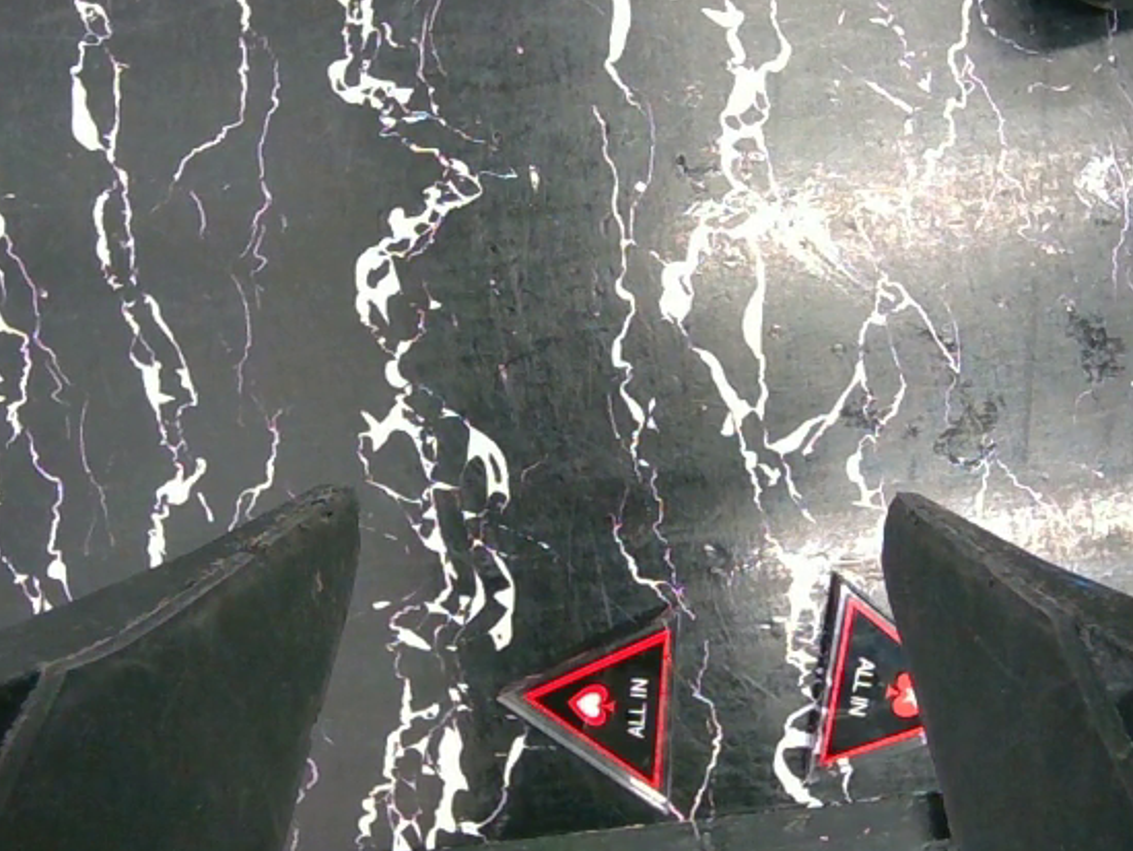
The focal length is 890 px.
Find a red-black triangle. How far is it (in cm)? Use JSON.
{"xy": [594, 699], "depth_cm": 30.7}
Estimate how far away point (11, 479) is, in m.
0.33
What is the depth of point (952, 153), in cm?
29.9
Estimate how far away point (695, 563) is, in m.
0.31
